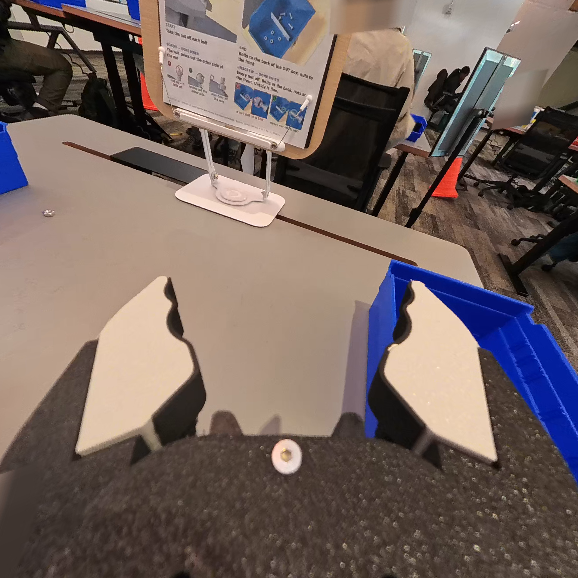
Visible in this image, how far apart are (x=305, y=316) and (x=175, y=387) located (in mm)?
325

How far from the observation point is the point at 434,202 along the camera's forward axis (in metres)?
2.90

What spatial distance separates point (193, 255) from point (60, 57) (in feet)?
8.48

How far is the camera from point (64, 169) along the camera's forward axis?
525 millimetres

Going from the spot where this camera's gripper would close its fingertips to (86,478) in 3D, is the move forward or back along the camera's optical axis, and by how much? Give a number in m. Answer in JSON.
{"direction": "back", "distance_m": 0.095}

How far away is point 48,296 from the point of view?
0.32 meters

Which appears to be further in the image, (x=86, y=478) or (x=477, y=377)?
(x=477, y=377)

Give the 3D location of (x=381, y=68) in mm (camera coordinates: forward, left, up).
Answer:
(993, -380, 902)

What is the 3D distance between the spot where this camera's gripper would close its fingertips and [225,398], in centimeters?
20.4

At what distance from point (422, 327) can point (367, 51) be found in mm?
1356

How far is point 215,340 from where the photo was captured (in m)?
0.33

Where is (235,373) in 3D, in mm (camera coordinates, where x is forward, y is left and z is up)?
(301, 67, -105)

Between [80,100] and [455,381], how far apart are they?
419.1 centimetres

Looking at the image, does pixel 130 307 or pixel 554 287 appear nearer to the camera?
pixel 130 307

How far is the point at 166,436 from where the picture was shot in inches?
2.49

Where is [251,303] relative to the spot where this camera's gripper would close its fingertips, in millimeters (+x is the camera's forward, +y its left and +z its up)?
(237, 58, -32)

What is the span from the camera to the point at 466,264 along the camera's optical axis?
59.5 centimetres

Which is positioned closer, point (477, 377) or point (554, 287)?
point (477, 377)

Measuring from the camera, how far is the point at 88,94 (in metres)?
2.04

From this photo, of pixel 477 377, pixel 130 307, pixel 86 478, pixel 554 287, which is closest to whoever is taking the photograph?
pixel 86 478

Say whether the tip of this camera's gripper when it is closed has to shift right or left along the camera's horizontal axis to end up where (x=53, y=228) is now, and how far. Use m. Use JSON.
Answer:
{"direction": "left", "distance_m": 0.393}

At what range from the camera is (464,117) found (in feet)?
2.92

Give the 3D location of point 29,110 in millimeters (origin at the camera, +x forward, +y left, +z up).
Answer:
(1843, 1969, 1360)

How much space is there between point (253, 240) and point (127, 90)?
4337 mm

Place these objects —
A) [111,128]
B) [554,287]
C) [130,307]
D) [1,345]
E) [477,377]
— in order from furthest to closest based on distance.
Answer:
[554,287] → [111,128] → [1,345] → [130,307] → [477,377]

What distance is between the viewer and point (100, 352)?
0.08 m

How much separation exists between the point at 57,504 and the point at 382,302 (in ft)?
1.15
